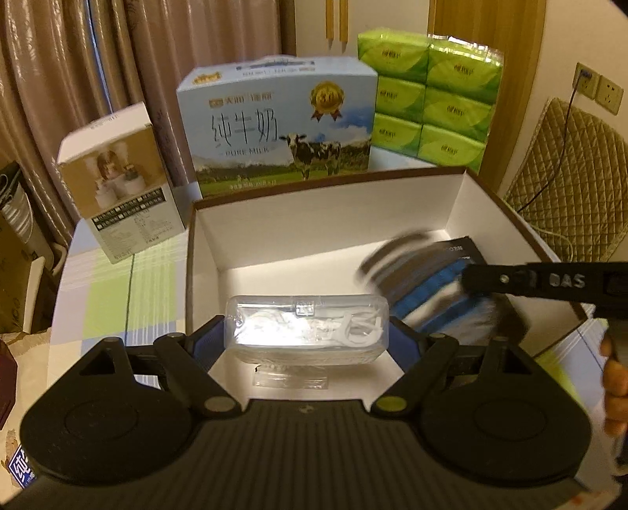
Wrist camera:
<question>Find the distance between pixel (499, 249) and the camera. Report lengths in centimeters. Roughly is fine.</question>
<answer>30 cm</answer>
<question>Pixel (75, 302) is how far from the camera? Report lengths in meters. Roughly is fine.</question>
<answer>0.32 m</answer>
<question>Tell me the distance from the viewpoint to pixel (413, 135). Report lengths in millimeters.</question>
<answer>519 mm</answer>
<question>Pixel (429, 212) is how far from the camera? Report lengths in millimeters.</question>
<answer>375 mm</answer>
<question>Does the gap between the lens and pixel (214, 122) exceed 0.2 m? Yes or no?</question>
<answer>yes</answer>
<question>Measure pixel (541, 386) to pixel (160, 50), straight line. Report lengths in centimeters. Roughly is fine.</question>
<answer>130 cm</answer>
